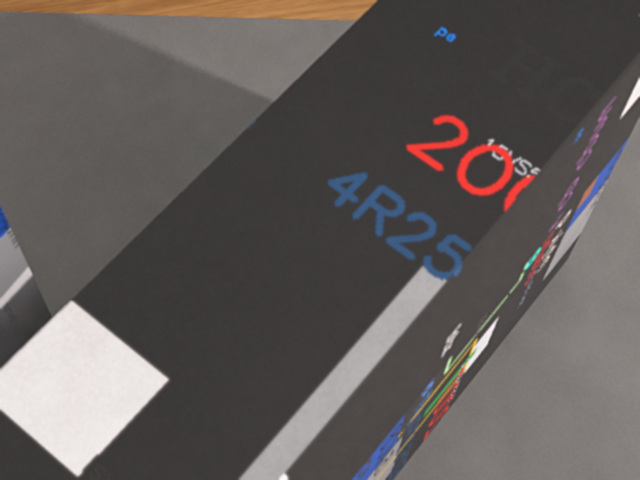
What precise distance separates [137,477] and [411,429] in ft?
0.46

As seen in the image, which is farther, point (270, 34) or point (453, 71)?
point (270, 34)

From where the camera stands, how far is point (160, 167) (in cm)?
44.1

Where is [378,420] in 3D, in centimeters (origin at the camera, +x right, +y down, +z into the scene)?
(1.4, 4.5, 27.0)

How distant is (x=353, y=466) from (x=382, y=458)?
0.135ft

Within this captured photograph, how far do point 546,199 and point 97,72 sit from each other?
0.804 feet

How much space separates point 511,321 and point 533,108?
14.8 cm

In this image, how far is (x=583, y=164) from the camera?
299 mm

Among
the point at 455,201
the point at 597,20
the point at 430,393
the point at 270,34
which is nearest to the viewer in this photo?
the point at 455,201

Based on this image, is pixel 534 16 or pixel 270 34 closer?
pixel 534 16

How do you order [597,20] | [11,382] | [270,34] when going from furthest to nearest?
1. [270,34]
2. [597,20]
3. [11,382]

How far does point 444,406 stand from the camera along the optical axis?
37.7cm

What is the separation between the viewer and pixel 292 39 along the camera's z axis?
0.47m

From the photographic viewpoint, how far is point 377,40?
0.872 feet

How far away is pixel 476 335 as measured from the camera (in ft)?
1.09

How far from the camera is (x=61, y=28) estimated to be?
473 millimetres

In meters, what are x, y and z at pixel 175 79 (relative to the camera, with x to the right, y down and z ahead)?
(-0.061, -0.068, 0.462)

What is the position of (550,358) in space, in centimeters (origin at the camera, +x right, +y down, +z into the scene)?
(8.6, 4.4, 40.7)

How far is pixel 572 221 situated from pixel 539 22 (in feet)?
0.35

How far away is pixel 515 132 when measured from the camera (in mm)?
254

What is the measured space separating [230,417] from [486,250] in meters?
0.07

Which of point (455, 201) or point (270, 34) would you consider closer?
point (455, 201)

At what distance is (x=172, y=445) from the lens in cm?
21.7
